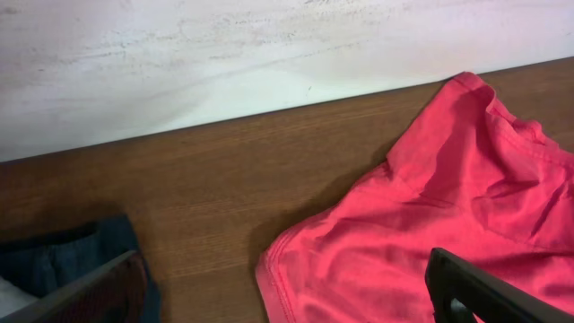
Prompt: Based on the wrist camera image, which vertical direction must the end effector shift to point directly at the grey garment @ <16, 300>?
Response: down

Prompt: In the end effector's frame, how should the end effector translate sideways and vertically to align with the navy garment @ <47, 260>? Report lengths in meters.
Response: 0.186 to the left / 0.095 down

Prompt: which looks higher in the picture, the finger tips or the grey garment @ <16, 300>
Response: the finger tips

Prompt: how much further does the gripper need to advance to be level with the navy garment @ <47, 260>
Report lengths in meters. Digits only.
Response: 0.096

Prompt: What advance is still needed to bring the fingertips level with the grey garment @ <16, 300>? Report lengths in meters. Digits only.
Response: 0.072

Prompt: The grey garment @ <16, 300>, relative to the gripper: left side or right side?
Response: left

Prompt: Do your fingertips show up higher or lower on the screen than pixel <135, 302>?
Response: higher

